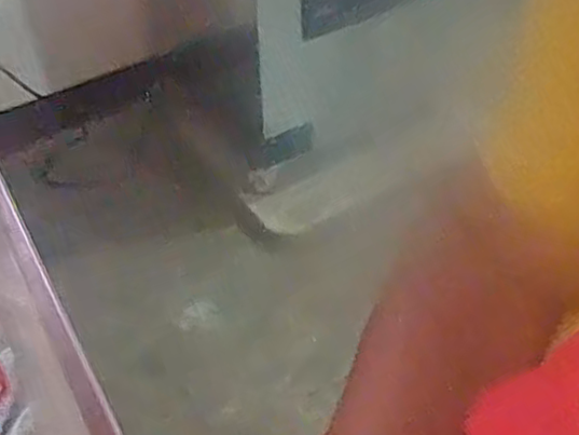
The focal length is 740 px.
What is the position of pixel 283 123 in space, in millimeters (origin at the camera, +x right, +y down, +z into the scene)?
(-13, -189, 1495)

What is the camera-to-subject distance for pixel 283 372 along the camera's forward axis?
55.27 inches

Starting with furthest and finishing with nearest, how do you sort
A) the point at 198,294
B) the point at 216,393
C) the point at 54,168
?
the point at 54,168
the point at 198,294
the point at 216,393

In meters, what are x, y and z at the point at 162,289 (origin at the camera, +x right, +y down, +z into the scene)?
(-0.251, 0.142, 1.461)

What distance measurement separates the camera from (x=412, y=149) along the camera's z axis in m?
1.646

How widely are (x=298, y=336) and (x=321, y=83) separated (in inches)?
20.11

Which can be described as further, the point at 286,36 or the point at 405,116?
the point at 405,116

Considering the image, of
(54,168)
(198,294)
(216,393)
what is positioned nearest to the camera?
(216,393)

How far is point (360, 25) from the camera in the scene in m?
1.517

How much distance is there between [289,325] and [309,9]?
2.035 feet

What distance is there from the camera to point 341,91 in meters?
1.543

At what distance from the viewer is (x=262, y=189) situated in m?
1.544

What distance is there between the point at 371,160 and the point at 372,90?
15.4cm

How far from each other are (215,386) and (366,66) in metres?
0.718

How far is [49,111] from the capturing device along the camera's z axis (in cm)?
172.3

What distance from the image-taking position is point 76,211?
6.208 feet

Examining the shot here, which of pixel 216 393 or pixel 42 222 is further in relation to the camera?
pixel 42 222

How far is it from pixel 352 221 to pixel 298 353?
1.090 feet

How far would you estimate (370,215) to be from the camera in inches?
64.46

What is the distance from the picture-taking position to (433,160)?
1.667 meters

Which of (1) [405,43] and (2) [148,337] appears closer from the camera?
(2) [148,337]

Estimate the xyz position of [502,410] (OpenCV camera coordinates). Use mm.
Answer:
(92, 83, 325)

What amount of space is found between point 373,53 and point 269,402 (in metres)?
0.739
